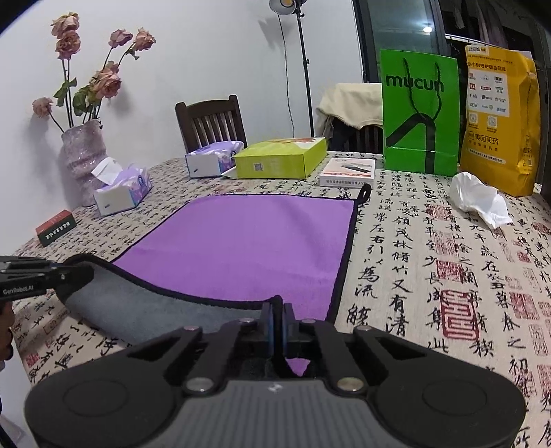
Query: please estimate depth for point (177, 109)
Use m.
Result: 0.907 m.
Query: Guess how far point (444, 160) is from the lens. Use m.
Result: 0.438 m.
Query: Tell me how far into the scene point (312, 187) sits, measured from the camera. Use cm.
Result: 44.0 cm.
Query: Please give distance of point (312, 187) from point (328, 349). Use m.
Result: 0.395 m.
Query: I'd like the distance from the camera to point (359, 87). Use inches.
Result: 43.9 in.
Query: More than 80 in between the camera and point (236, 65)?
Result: No.
